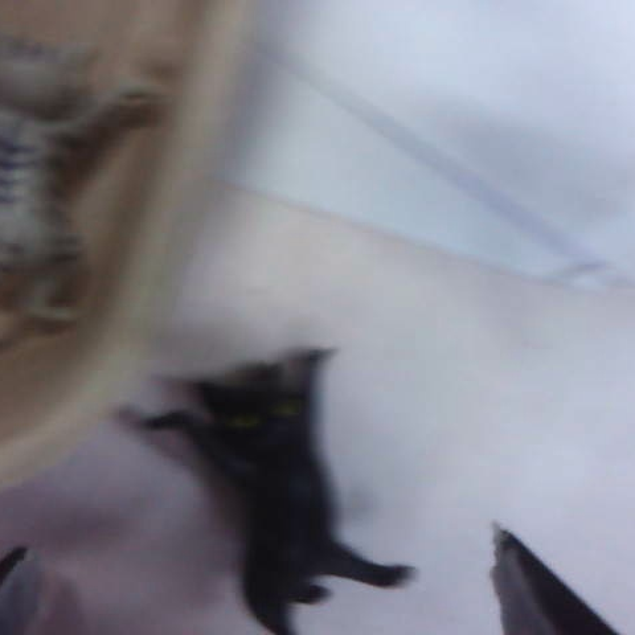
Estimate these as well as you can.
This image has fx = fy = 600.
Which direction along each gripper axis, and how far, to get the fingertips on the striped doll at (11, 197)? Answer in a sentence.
Shift 0.050 m to the left, 0.044 m up and 0.047 m forward.

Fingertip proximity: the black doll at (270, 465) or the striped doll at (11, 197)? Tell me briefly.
The black doll.

